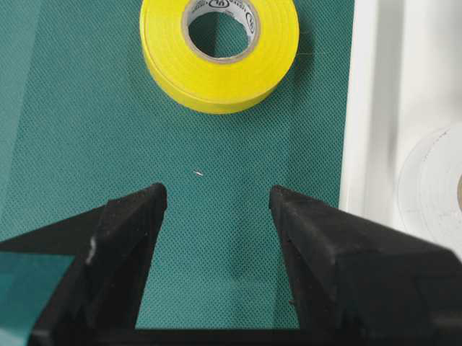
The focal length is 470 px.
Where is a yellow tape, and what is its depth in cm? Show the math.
Position in the image: (207, 84)
Opposite edges: (144, 56), (294, 56)
Size in pixels = 294 − 144 = 150 px
Physical size ≈ 6.9 cm
Distance from the camera = focal length × physical size / size in pixels = 470 × 6.9 / 150 = 21.6 cm
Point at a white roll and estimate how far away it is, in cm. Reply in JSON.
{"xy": [430, 179], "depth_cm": 21.6}
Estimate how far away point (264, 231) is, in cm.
22.5
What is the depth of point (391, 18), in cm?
24.3
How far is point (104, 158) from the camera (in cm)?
22.0
